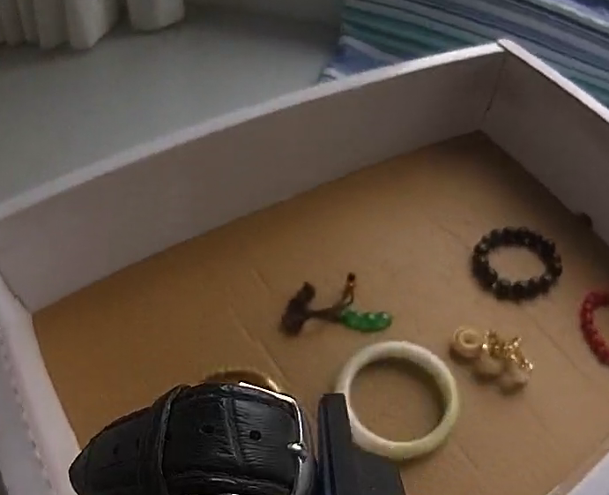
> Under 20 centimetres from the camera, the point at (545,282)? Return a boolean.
False
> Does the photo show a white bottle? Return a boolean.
False
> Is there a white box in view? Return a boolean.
True
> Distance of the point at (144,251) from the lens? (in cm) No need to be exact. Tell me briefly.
Roughly 38 centimetres from the viewpoint.
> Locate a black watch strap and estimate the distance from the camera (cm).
(198,450), 8 centimetres
